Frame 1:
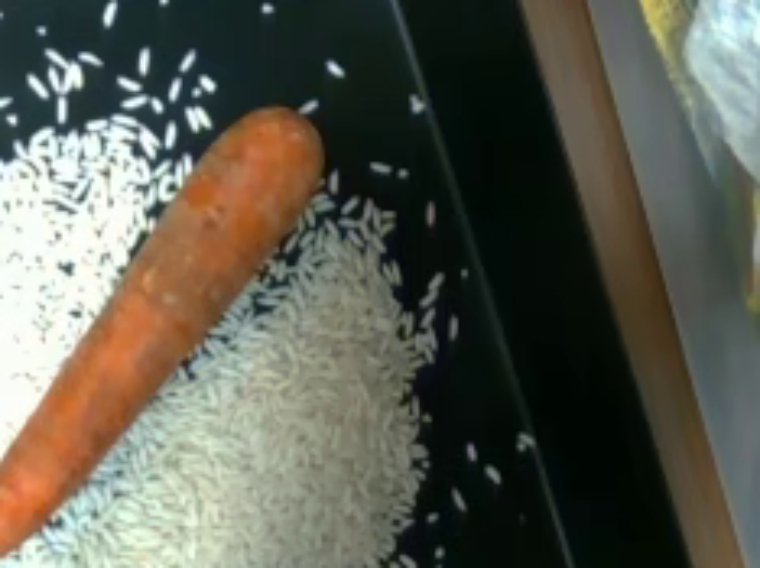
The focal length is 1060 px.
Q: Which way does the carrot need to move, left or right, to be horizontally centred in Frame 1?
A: right
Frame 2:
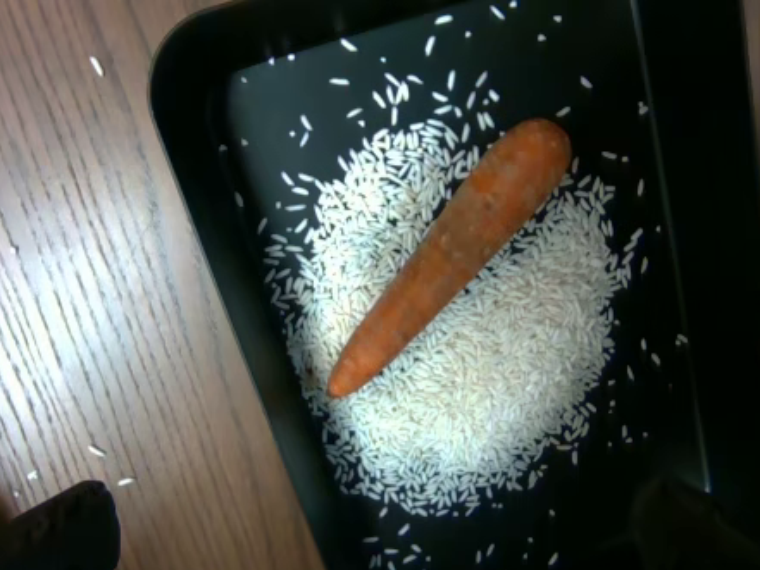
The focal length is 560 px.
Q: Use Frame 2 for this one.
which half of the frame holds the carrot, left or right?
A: right
